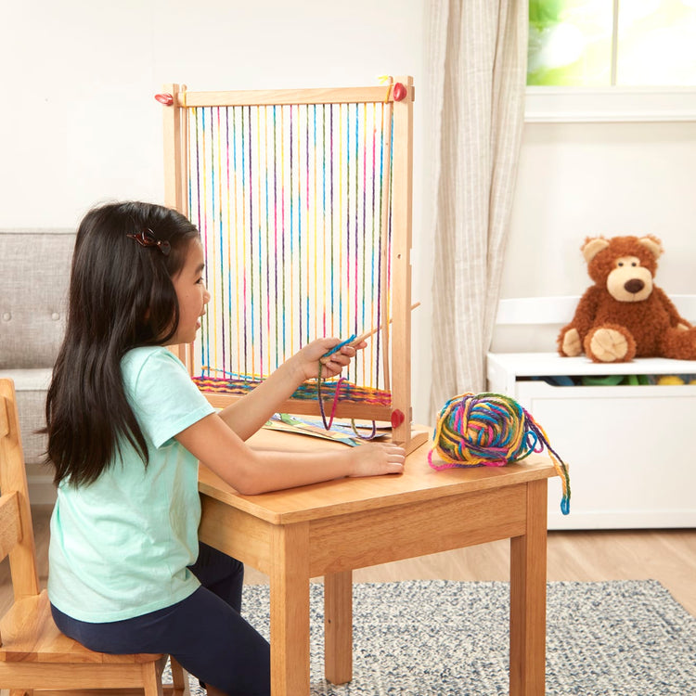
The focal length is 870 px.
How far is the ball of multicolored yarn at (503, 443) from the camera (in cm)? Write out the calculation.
Endpoints: (433, 430), (569, 479)
Physical size ≈ 20.6 cm
Size in the image = sqrt((569 - 433)^2 + (479 - 430)^2) = 145 px
Distance = focal length * physical size / size in the image = 870 * 20.6 / 145 = 123.6 cm
